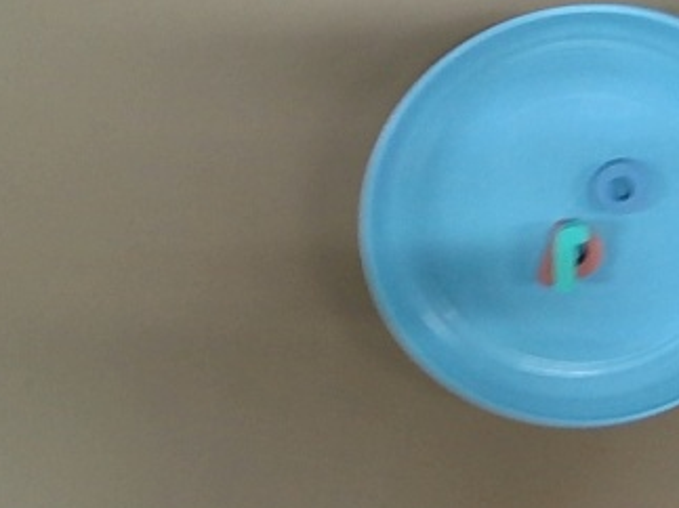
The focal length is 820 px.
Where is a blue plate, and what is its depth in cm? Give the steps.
Location: (587, 192)
Edges: (586, 7), (586, 425)
Apparent size = 425 - 7 = 418 px
Real size ≈ 19.2 cm
Distance = focal length * real size / apparent size = 820 * 19.2 / 418 = 37.7 cm
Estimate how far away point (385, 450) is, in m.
0.43
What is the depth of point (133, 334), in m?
0.41
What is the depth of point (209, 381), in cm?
42.0
